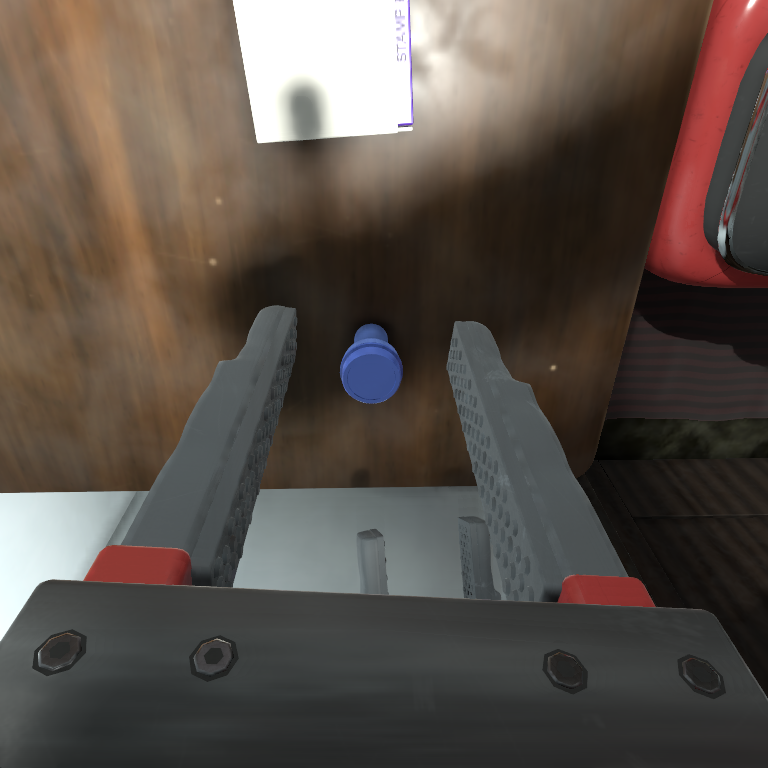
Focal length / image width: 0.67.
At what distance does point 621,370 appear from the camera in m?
1.154

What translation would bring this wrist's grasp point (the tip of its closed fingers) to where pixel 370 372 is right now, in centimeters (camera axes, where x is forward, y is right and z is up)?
(7.2, -0.3, -0.9)

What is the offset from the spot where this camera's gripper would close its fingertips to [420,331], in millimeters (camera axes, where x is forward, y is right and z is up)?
(111, 23, 13)

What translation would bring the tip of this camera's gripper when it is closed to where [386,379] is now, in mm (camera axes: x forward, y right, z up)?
(74, 4, -13)

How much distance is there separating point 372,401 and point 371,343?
1.09 inches

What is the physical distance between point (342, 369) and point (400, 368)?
0.027m

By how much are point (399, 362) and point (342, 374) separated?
0.027 meters

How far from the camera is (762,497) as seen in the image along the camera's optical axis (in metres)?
1.163

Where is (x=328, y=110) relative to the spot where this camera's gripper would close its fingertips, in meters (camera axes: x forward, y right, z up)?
(0.046, -0.019, 0.097)

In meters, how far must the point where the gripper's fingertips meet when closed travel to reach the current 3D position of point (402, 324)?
0.111

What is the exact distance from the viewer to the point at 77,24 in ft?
0.682

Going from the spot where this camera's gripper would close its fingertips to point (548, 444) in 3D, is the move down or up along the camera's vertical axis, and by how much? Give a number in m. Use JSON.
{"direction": "down", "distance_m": 0.027}

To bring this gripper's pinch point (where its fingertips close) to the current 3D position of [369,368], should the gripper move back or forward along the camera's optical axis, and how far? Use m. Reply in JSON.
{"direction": "forward", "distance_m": 0.071}

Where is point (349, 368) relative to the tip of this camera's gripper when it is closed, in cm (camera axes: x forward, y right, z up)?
(7.0, -1.2, -0.8)

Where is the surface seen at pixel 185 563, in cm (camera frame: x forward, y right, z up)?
(7.3, -2.8, -2.5)

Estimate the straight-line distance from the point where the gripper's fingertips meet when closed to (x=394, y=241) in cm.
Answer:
10.3

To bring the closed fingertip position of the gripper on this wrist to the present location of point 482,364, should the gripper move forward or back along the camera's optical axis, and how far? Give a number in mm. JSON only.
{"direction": "back", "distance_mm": 28}

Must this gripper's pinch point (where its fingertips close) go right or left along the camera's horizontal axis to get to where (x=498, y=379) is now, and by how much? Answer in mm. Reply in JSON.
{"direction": "right", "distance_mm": 32}

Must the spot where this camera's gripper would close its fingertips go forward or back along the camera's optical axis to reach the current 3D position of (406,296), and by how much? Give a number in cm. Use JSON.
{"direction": "forward", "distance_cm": 10.1}

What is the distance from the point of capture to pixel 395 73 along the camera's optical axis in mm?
213
